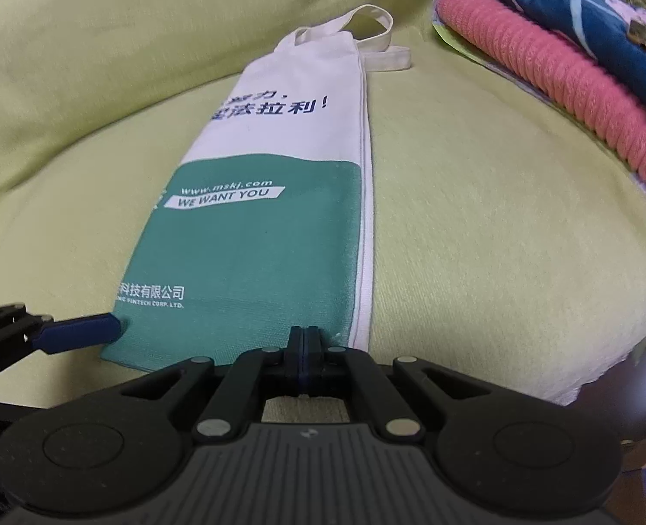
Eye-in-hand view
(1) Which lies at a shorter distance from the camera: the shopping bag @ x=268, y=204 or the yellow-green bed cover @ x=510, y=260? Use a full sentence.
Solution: The shopping bag @ x=268, y=204 and the yellow-green bed cover @ x=510, y=260 differ in depth, and the closer of them is the yellow-green bed cover.
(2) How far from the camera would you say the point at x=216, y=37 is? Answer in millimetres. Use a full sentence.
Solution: The z-distance from the camera to the point at x=216, y=37 is 438 mm.
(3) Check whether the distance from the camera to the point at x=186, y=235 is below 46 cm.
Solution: yes
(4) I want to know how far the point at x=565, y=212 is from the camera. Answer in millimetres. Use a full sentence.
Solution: The point at x=565, y=212 appears at a camera distance of 194 mm.
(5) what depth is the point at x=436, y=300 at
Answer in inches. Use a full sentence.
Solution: The point at x=436, y=300 is at a depth of 6.8 in.
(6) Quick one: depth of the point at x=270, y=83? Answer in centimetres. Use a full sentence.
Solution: From where the picture was taken, the point at x=270, y=83 is about 30.7 cm away.
